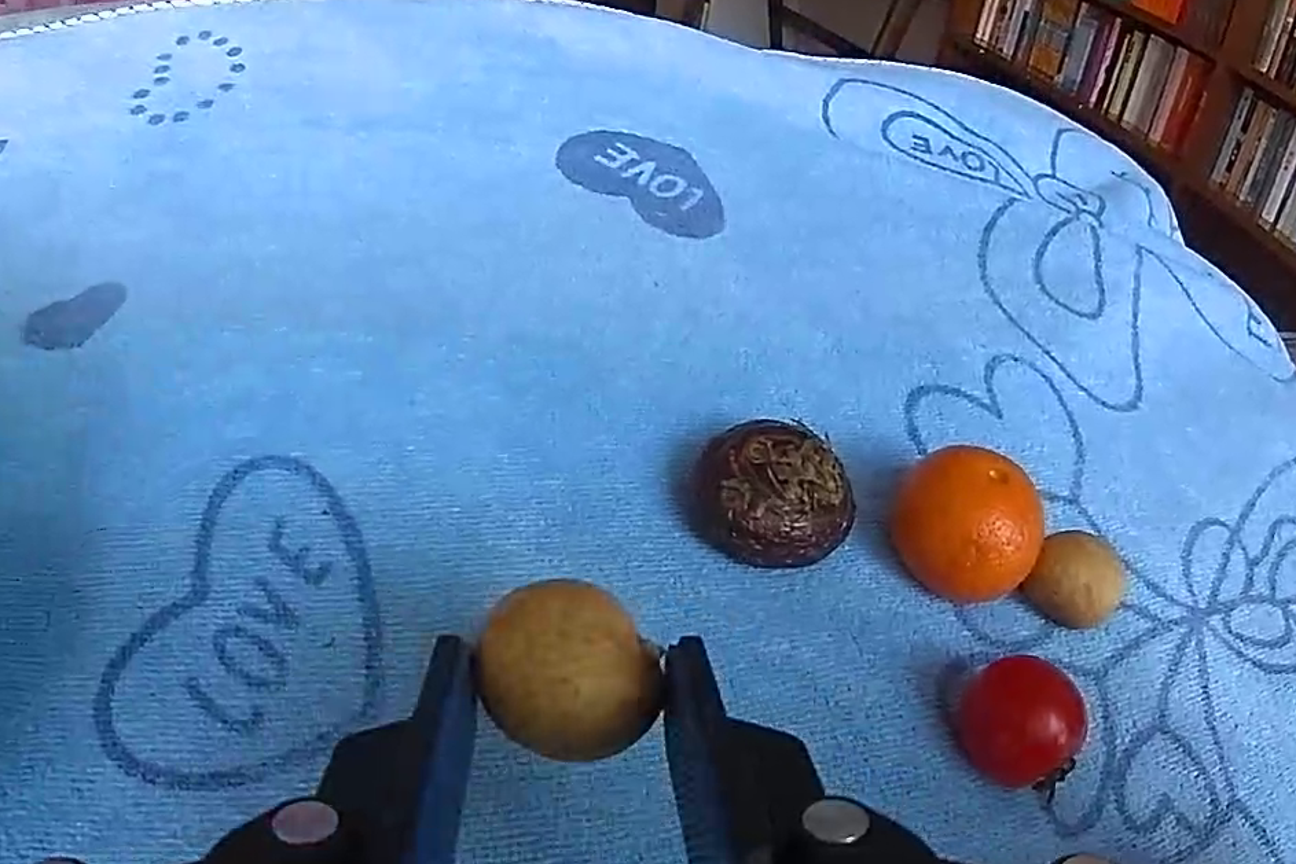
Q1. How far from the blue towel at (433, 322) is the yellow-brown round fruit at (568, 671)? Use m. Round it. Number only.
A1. 0.15

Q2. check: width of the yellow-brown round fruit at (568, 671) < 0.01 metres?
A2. No.

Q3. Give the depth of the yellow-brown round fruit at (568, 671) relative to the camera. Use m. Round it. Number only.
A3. 0.11

